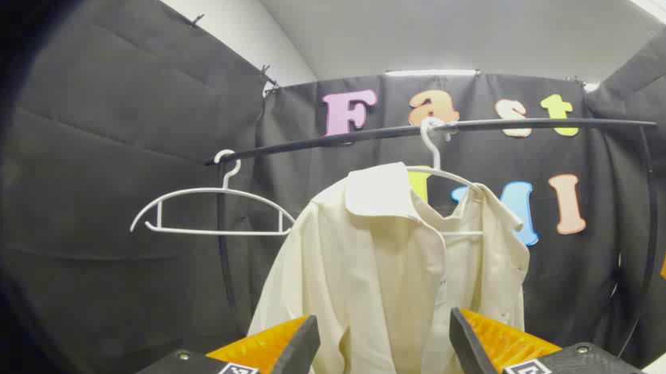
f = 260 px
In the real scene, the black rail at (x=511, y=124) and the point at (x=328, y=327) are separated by 45 cm, point to point.
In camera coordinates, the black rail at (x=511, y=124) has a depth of 35 cm.
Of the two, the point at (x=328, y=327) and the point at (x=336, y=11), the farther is the point at (x=336, y=11).
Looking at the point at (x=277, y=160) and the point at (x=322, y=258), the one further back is the point at (x=277, y=160).
